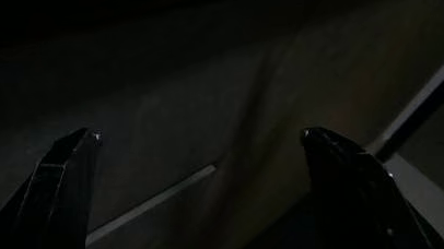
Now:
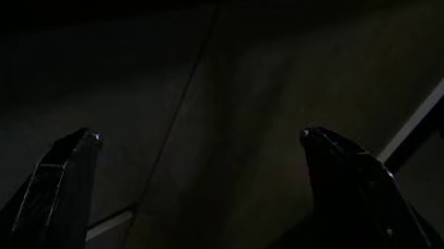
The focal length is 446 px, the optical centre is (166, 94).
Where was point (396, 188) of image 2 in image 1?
on the gripper
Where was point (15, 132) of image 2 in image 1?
[181, 87]
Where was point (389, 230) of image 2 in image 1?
on the gripper
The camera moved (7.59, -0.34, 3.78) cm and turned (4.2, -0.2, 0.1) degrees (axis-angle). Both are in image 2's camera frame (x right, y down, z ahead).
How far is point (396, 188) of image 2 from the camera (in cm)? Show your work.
Match in image 1: it moves with the camera, so can't triangulate
Estimated depth ~ 8.1 cm
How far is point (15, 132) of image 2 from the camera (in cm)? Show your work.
Match in image 1: (181, 87)
Lens distortion: small
Without the rotation = (181, 87) rotated by (-4.2, 0.2, -0.1) degrees = (183, 120)
Disparity in x = 183 - 15 = 168 px
Pixels from centre = 183 - 166 = 17 px
Depth = (focal length * move right - pixels from centre * move ahead) / disparity = (446 * 7.59 - 17 * 3.78) / 168 = (3385.14 - 64.26) / 168 = 3320.88 / 168 = 19.8 cm
